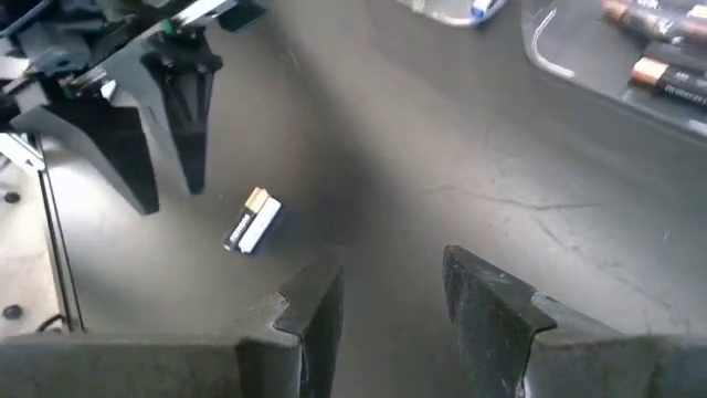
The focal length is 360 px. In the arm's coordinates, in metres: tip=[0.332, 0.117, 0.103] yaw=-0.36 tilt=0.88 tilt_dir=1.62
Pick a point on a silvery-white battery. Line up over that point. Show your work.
Silvery-white battery: pixel (259, 211)
Where the gripper would land: (457, 307)
Offset right in the image: about -0.128 m
Offset up in the image: about 0.071 m
Image right, in the arm's axes = (cos(yaw), sin(yaw)) = (cos(-0.36), sin(-0.36)) = (0.936, -0.352)
Image up, in the arm's axes = (-sin(yaw), cos(yaw)) = (0.352, 0.936)
Move = offset right * image right + offset up * image up = -0.128 * (0.936, -0.352) + 0.071 * (0.352, 0.936) = (-0.095, 0.112) m
Goal = tip + move = (0.332, 0.117) + (-0.095, 0.112) = (0.237, 0.229) m
Length of the move = sqrt((-0.095)^2 + 0.112^2) = 0.147 m
Lined up before the move (within 0.02 m)? 0.147 >= 0.02, so no
